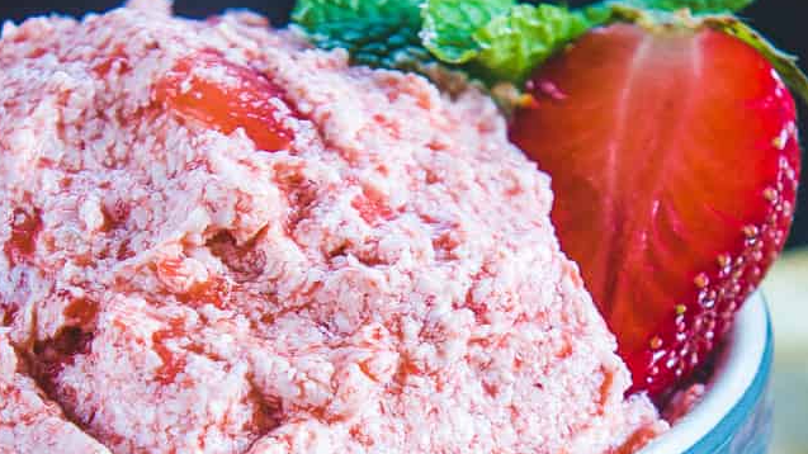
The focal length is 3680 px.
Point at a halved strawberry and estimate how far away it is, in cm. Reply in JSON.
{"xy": [665, 183], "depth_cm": 30.7}
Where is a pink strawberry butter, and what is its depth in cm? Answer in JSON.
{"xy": [161, 293], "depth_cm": 29.4}
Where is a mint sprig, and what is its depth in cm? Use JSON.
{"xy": [494, 9], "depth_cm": 31.4}
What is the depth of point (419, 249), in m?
0.297
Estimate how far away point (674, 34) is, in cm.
31.5
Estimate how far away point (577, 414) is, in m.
0.297
